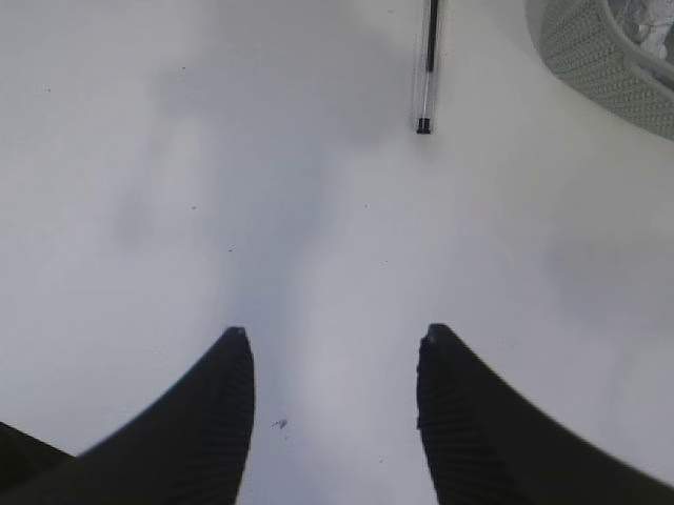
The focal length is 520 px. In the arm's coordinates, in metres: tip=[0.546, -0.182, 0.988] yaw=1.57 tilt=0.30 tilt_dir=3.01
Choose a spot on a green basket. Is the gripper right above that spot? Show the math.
Green basket: at (586, 49)
Where the gripper would land: (314, 233)
Gap right in the picture ≈ 0.134 m
Gap up in the picture ≈ 0.098 m
Picture right, in the arm's axes = (cos(yaw), sin(yaw)) = (cos(1.57), sin(1.57)) = (0.001, 1.000)
Picture up, in the arm's axes = (-sin(yaw), cos(yaw)) = (-1.000, 0.001)
Move = gap right · picture right + gap up · picture up = 0.134 · (0.001, 1.000) + 0.098 · (-1.000, 0.001) = (-0.098, 0.134) m
Target = tip + move = (0.546, -0.182) + (-0.098, 0.134) = (0.448, -0.048) m
Distance to move = √((-0.098)² + 0.134²) = 0.166 m
Lined up (within 0.02 m)? 0.166 ≥ 0.02, so no
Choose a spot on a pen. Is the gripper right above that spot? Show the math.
Pen: at (427, 76)
Where the gripper would land: (314, 233)
Gap right in the picture ≈ 0.069 m
Gap up in the picture ≈ 0.095 m
Picture right, in the arm's axes = (cos(yaw), sin(yaw)) = (cos(1.57), sin(1.57)) = (0.001, 1.000)
Picture up, in the arm's axes = (-sin(yaw), cos(yaw)) = (-1.000, 0.001)
Move = gap right · picture right + gap up · picture up = 0.069 · (0.001, 1.000) + 0.095 · (-1.000, 0.001) = (-0.095, 0.069) m
Target = tip + move = (0.546, -0.182) + (-0.095, 0.069) = (0.451, -0.113) m
Distance to move = √((-0.095)² + 0.069²) = 0.117 m
Lined up (within 0.02 m)? 0.117 ≥ 0.02, so no
